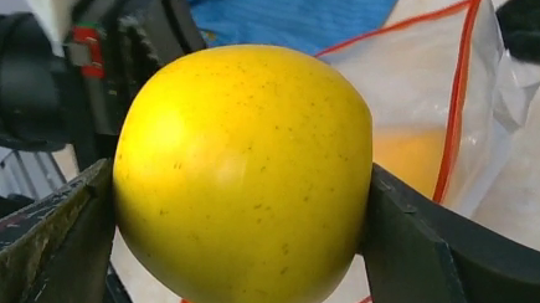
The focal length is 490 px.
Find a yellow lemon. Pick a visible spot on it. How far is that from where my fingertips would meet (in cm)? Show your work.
Where the fingertips would meet: pixel (243, 171), depth ≈ 14.9 cm
Yellow lemon: pixel (243, 157), depth ≈ 11.1 cm
Forward = object depth - fingertip depth = 11.1 - 14.9 = -3.8 cm
Right of the fingertips ≈ 0.1 cm
Down from the fingertips ≈ -0.8 cm
Distance = √(forward² + right² + down²) = √((-3.8)² + 0.1² + (-0.8)²) = 3.9 cm
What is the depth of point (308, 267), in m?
0.113
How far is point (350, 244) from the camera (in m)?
0.121
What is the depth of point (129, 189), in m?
0.120
